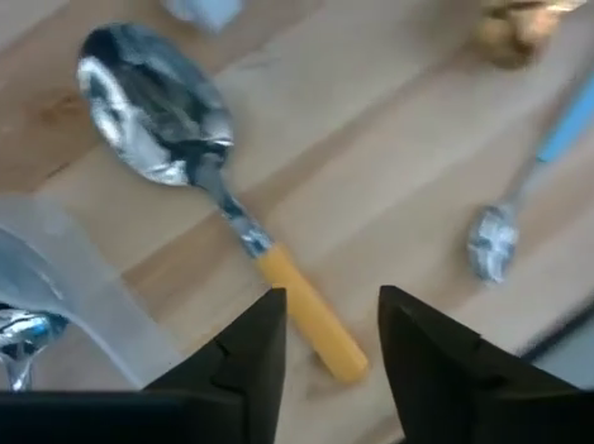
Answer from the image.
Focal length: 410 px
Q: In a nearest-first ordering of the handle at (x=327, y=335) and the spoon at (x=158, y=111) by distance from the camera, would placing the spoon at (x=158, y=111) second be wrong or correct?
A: wrong
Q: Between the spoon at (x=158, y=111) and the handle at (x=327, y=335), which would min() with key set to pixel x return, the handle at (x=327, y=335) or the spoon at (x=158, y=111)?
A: the spoon
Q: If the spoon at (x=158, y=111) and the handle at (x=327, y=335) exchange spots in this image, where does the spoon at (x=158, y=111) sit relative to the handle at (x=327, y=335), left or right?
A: right
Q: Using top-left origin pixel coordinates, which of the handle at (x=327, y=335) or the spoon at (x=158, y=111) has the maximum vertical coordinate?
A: the handle
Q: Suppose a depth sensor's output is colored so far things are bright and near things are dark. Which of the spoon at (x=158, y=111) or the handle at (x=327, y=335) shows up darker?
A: the spoon
